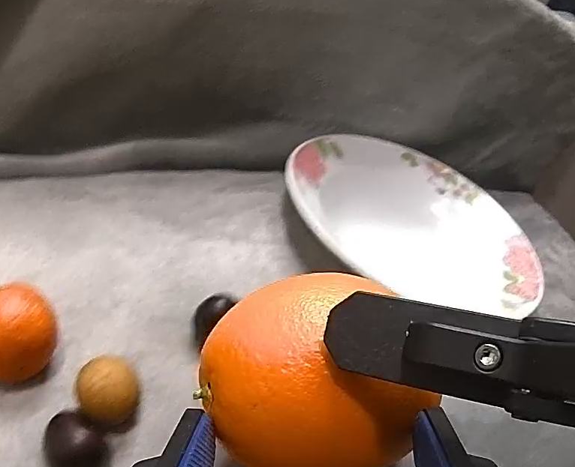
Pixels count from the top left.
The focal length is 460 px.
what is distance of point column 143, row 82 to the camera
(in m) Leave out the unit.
0.251
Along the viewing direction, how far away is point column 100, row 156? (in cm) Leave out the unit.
26.8
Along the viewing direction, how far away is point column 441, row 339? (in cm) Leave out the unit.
8.4
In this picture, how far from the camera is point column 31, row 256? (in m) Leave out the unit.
0.197
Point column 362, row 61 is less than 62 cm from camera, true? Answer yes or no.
yes
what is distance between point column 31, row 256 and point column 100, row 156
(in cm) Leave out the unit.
9.2
